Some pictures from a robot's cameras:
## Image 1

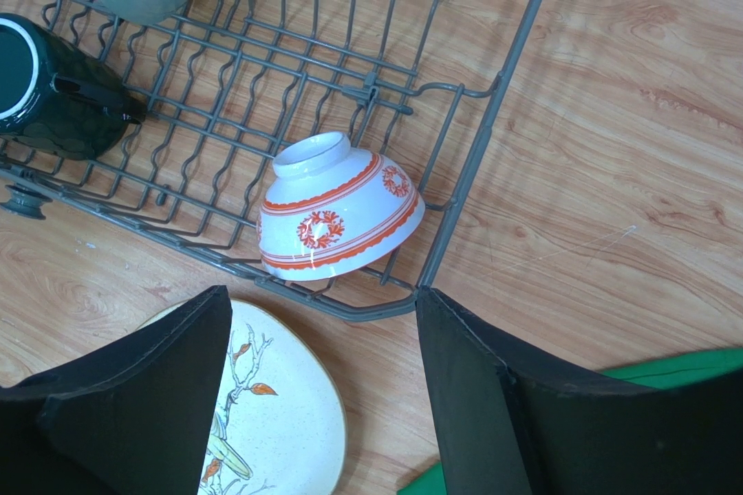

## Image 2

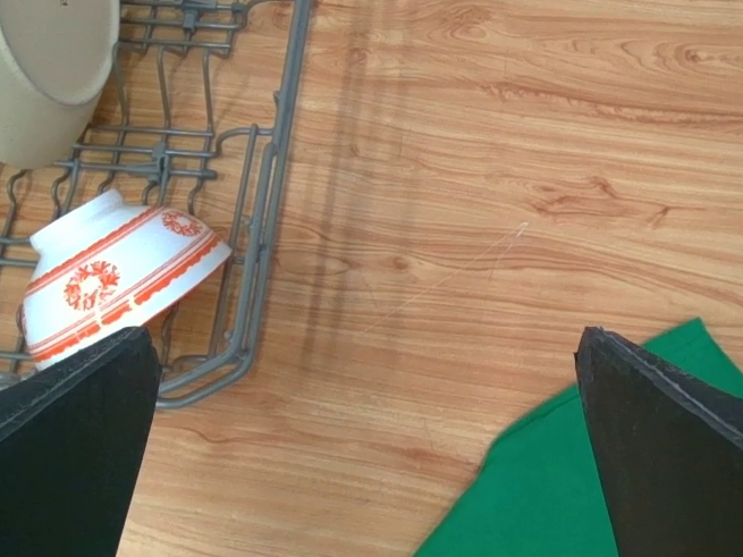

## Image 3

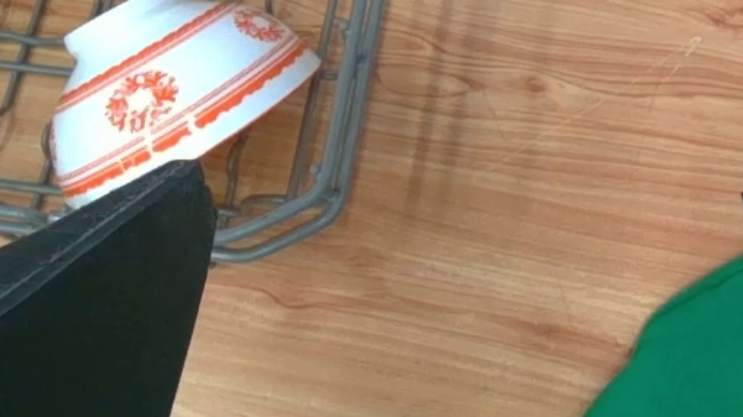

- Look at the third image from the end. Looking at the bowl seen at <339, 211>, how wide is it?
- A grasp on the bowl seen at <339, 211> requires a jaw opening of about 0.099 m.
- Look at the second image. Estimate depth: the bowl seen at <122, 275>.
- In camera coordinates, the bowl seen at <122, 275> has a depth of 0.332 m.
